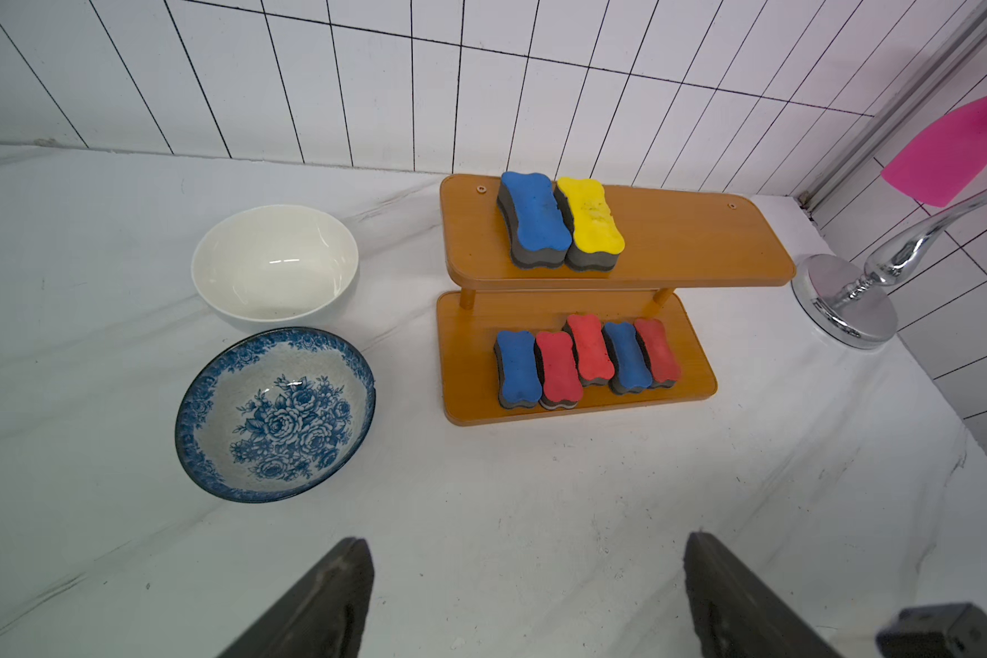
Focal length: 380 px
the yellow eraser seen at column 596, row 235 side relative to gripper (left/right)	Right
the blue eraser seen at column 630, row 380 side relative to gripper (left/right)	Right
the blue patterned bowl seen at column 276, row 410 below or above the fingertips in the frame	Above
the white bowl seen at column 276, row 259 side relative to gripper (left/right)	Left
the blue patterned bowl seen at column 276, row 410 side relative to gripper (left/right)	Left
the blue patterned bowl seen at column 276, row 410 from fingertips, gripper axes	0.189 metres left / 0.094 metres down / 0.176 metres forward
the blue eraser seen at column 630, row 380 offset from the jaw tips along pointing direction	0.242 metres
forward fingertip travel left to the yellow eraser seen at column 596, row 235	0.193 metres
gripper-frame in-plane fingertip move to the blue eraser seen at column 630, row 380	0.109 metres right / 0.111 metres down
